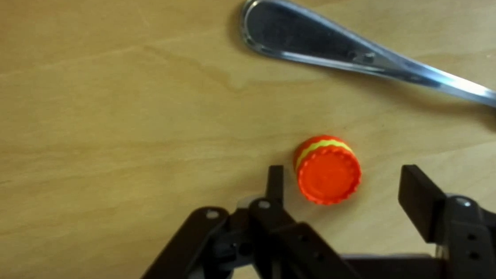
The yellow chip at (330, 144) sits 15.7 cm from the camera.
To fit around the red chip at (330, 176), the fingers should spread 3.1 cm.
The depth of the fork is 14.8 cm.
